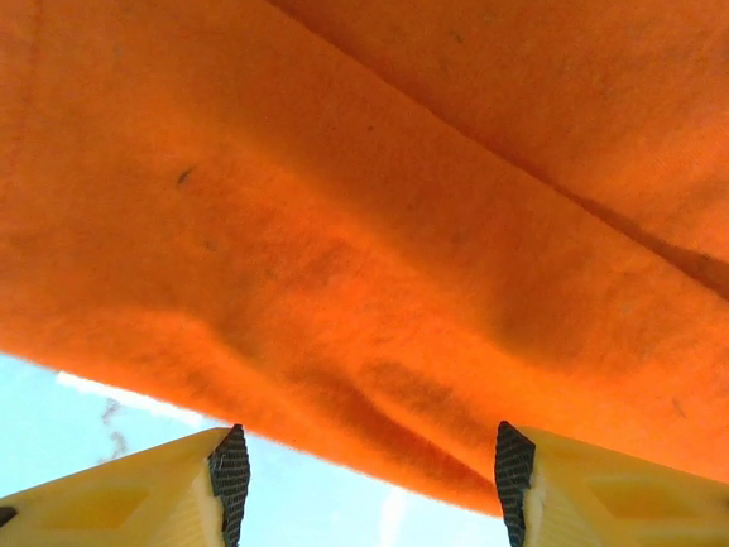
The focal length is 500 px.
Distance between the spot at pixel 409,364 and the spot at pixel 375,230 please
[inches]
It comes to 1.3 in.
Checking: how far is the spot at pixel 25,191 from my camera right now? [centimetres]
Roughly 9.8 cm.
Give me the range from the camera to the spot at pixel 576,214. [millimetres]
Roughly 99 mm.
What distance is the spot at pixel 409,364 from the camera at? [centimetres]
Roughly 11.4 cm.
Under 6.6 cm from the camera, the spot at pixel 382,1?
No
